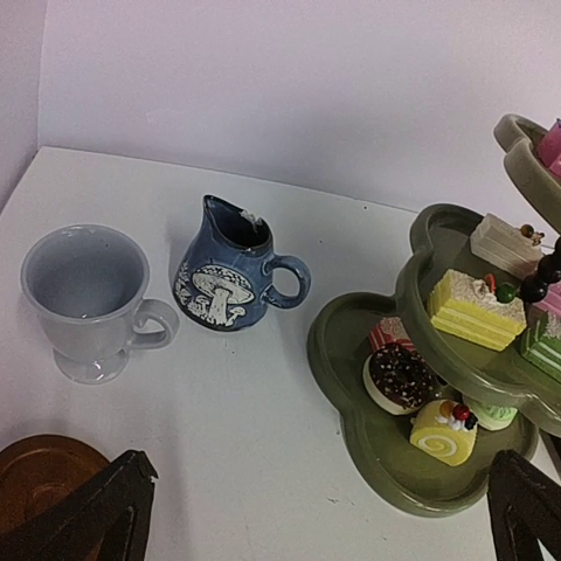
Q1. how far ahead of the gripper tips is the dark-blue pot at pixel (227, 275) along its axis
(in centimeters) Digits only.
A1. 22.6

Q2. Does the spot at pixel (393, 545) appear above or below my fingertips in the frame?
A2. Below.

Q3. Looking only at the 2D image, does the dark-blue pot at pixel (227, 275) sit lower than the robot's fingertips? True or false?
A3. False.

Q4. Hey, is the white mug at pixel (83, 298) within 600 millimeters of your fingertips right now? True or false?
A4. True.

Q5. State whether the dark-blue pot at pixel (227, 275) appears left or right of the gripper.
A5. left

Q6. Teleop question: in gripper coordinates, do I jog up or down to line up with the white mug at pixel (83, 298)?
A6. down

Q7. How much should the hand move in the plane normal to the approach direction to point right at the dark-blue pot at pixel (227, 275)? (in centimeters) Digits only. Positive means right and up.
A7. (-7.9, -5.0)

